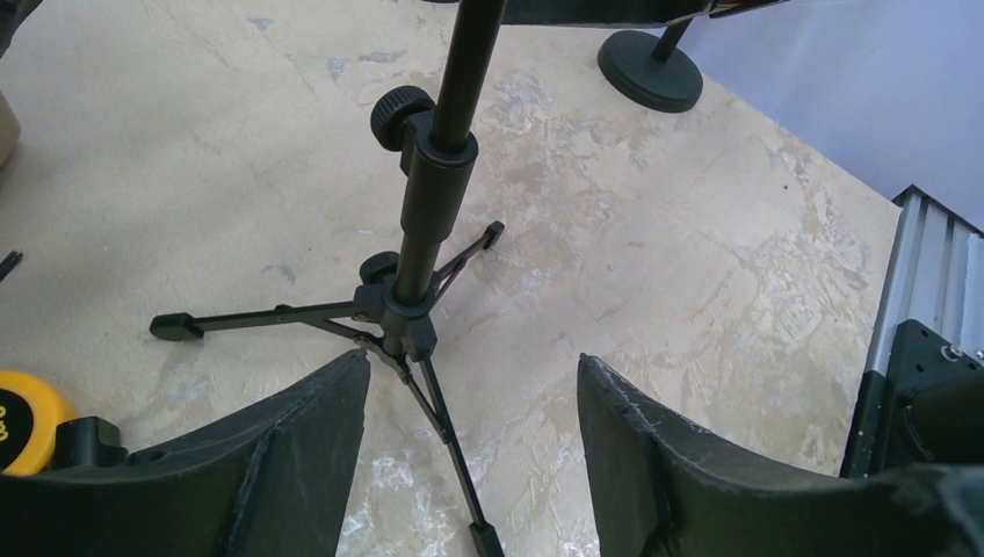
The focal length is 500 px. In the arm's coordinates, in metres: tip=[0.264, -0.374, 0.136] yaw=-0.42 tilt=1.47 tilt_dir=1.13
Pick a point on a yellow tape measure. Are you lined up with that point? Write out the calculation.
Yellow tape measure: at (35, 409)
Where the gripper would land if it went straight down: (423, 473)
Offset right in the picture ≈ -0.159 m
Offset up in the picture ≈ 0.007 m
Picture right, in the arm's axes = (cos(yaw), sin(yaw)) = (cos(-0.42), sin(-0.42)) = (0.913, -0.408)
Picture up, in the arm's axes = (-sin(yaw), cos(yaw)) = (0.408, 0.913)
Move = offset right × picture right + offset up × picture up = -0.159 × (0.913, -0.408) + 0.007 × (0.408, 0.913) = (-0.142, 0.071) m
Goal = tip + move = (0.264, -0.374) + (-0.142, 0.071) = (0.122, -0.303) m
Distance to move = √((-0.142)² + 0.071²) = 0.159 m
Lined up (within 0.02 m)? 0.159 ≥ 0.02, so no
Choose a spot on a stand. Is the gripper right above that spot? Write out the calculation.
Stand: at (653, 74)
Where the gripper would land if it went straight down: (423, 473)
Offset right in the picture ≈ 0.184 m
Offset up in the picture ≈ 0.375 m
Picture right, in the arm's axes = (cos(yaw), sin(yaw)) = (cos(-0.42), sin(-0.42)) = (0.913, -0.408)
Picture up, in the arm's axes = (-sin(yaw), cos(yaw)) = (0.408, 0.913)
Move = offset right × picture right + offset up × picture up = 0.184 × (0.913, -0.408) + 0.375 × (0.408, 0.913) = (0.321, 0.267) m
Goal = tip + move = (0.264, -0.374) + (0.321, 0.267) = (0.585, -0.107) m
Distance to move = √(0.321² + 0.267²) = 0.418 m
Lined up (within 0.02 m)? 0.418 ≥ 0.02, so no
